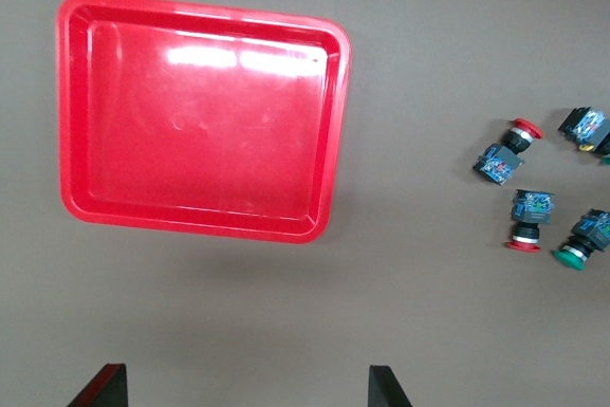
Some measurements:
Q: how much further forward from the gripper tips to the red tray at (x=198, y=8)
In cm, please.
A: 30.7
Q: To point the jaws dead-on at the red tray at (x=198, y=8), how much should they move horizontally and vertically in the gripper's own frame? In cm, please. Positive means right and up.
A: [-7.4, 26.7]
